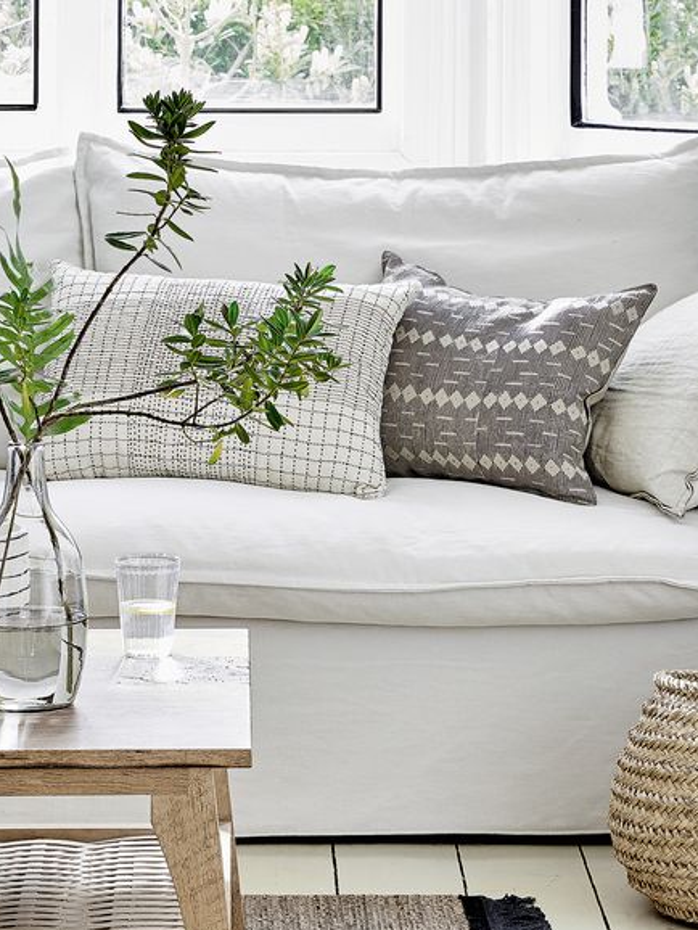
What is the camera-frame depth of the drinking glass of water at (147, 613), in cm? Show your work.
Edge pixels: (146, 554), (146, 658)
Physical size across the view: about 11.6 cm
Size in the image = 658 - 554 = 104 px
Focal length: about 2230 px
Distance from the camera = focal length * physical size / size in the image = 2230 * 11.6 / 104 = 248.7 cm
